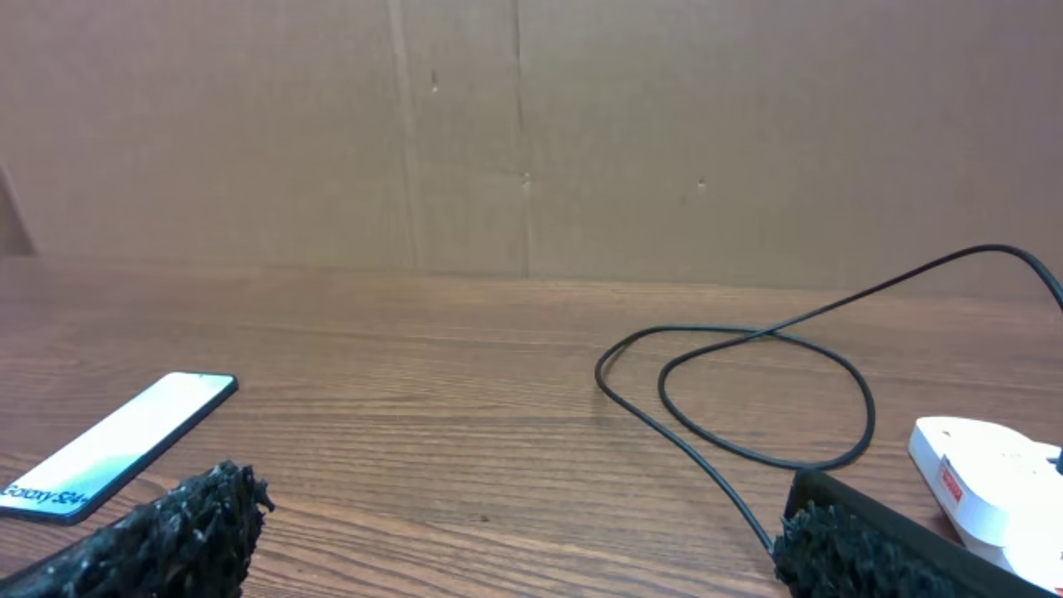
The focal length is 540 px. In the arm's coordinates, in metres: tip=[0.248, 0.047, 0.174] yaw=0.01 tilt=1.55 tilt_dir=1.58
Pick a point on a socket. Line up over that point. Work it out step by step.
Socket: pixel (999, 474)
Spot straight below the gripper: below the image
Error right in the image ≈ 0.228 m
Error up in the image ≈ 0.134 m
Image right, in the arm's axes = (cos(yaw), sin(yaw)) = (cos(0.01), sin(0.01)) = (1.000, 0.010)
Image up, in the arm's axes = (-sin(yaw), cos(yaw)) = (-0.010, 1.000)
Move = error right × image right + error up × image up = 0.228 × (1.000, 0.010) + 0.134 × (-0.010, 1.000) = (0.227, 0.136) m
Target = tip + move = (0.248, 0.047) + (0.227, 0.136) = (0.475, 0.183) m
Distance to move = √(0.227² + 0.136²) = 0.265 m
Lined up already (within 0.02 m)? 0.265 ≥ 0.02, so no
